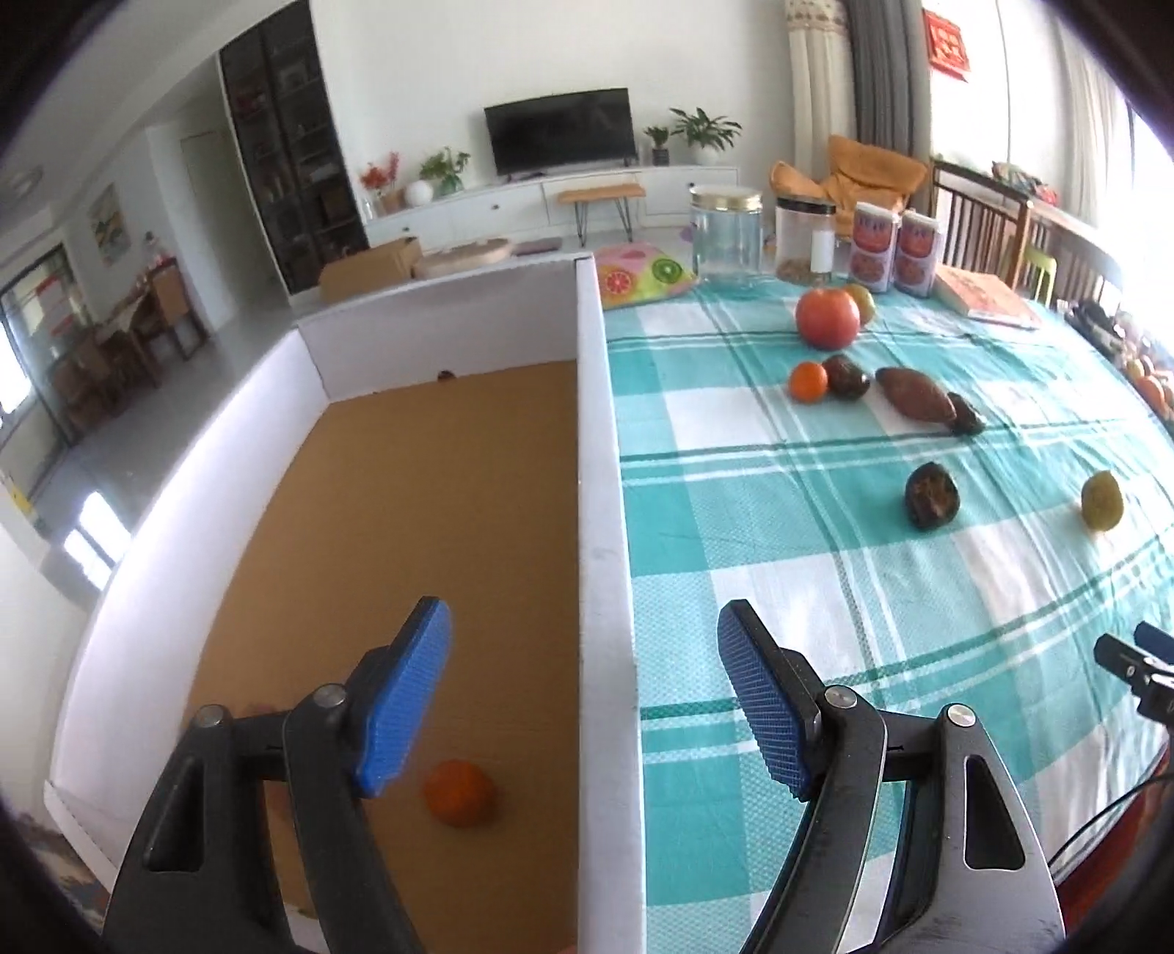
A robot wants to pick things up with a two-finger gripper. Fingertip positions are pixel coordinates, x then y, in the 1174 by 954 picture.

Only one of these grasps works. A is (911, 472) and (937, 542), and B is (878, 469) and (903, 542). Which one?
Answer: A

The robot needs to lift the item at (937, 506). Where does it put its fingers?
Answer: [[890, 481], [962, 534]]

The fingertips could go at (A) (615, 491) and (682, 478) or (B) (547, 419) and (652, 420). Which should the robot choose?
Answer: B

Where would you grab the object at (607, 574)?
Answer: [[563, 433], [635, 427]]

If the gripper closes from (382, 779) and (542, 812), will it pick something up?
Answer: Yes

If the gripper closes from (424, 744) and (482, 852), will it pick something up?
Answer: Yes

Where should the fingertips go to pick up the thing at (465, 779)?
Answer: [[443, 846], [473, 742]]

